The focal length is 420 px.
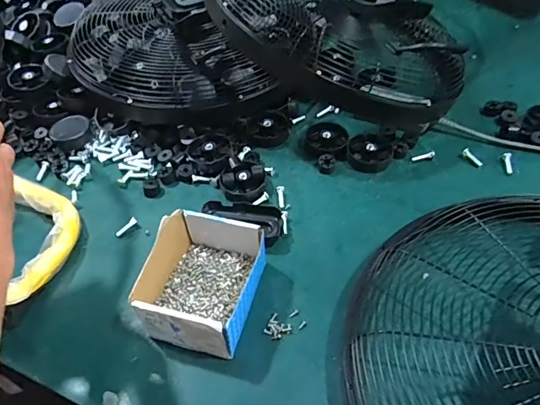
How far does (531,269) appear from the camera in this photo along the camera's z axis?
436mm

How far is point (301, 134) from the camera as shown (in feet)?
2.265

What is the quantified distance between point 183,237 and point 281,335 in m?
0.169

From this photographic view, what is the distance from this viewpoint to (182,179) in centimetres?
63.0

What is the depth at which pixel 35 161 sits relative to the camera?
0.660 metres

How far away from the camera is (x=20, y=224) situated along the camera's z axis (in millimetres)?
572

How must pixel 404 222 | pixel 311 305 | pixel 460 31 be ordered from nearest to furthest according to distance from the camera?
pixel 311 305 → pixel 404 222 → pixel 460 31

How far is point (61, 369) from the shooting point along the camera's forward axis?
1.478ft

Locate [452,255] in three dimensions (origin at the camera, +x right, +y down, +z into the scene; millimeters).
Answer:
(214, 63, 506)

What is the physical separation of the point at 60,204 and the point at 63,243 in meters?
0.068

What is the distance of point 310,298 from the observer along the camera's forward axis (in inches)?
19.62

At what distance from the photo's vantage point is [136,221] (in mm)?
572

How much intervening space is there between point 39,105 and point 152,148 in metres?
0.224

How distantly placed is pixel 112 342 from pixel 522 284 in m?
0.442

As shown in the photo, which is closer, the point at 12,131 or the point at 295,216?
the point at 295,216

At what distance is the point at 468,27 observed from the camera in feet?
2.958

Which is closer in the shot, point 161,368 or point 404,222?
point 161,368

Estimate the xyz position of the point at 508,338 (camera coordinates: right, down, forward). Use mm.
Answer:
(243, 139, 444)

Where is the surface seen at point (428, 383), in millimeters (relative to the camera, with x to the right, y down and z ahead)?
(161, 185, 439)

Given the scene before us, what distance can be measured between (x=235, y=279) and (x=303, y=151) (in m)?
0.259

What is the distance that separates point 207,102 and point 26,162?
0.307 meters

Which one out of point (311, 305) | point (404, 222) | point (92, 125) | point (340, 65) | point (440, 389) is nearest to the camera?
point (440, 389)

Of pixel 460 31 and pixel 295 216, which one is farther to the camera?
pixel 460 31
